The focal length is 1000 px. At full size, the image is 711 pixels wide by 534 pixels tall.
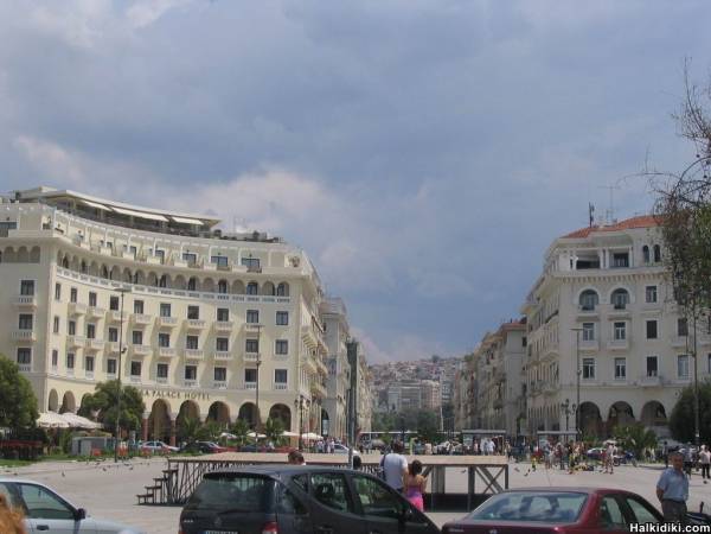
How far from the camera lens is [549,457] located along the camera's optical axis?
61594 millimetres

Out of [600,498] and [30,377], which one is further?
[30,377]

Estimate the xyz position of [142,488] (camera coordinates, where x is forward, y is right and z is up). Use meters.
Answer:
(34.25, -7.29, -7.58)

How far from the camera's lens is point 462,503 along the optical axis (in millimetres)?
26594

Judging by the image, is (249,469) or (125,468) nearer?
(249,469)

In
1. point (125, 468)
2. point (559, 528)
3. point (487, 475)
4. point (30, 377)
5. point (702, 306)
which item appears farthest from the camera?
point (30, 377)

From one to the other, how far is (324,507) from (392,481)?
211 inches

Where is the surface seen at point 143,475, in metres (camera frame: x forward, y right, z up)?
(44.78, -9.48, -9.32)

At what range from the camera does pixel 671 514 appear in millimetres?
15016

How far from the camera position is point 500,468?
2503 centimetres

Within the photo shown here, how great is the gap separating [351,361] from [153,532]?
627cm

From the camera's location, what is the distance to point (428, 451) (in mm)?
57344

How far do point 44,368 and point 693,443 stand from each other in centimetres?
4625

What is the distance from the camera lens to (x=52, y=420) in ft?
214

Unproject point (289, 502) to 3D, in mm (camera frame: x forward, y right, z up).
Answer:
(11977, -788, -2820)

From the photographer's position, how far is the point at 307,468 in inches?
502

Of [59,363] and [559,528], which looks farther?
[59,363]

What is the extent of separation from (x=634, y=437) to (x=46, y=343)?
42.6 m

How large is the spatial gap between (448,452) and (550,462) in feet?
30.5

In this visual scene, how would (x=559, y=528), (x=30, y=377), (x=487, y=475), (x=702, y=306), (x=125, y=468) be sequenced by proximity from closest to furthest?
(x=559, y=528)
(x=702, y=306)
(x=487, y=475)
(x=125, y=468)
(x=30, y=377)

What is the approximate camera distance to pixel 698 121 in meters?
15.1

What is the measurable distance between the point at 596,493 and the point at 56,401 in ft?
222

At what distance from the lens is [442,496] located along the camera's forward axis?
2658 centimetres
